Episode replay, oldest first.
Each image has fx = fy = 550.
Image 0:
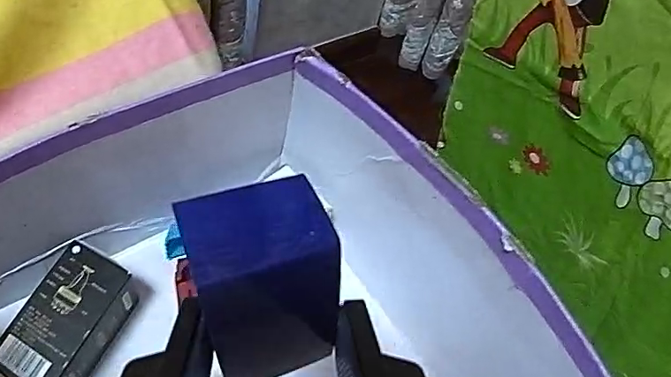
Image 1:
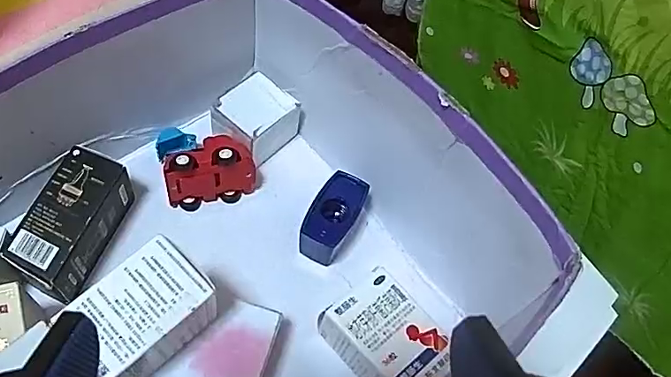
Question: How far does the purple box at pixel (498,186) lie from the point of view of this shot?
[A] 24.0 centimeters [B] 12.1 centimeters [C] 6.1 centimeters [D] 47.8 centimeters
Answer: A

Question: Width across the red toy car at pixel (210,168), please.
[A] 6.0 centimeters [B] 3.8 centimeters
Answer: B

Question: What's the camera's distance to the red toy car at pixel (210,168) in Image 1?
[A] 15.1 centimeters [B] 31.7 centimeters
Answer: B

